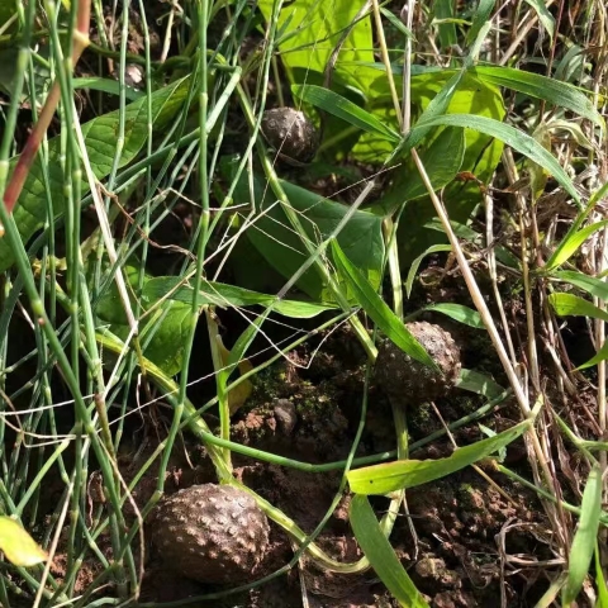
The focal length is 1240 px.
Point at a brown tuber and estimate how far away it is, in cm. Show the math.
Location: (210, 533)
Opposite edges: (152, 522), (267, 544)
Apparent size = sqrt((267 - 152)**2 + (544 - 522)**2) = 117 px
True size ~ 4.1 cm
Distance from the camera = focal length * true size / apparent size = 1240 * 4.1 / 117 = 43.5 cm
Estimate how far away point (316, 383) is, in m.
0.507
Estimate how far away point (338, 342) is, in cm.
51.0
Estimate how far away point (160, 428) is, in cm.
48.7
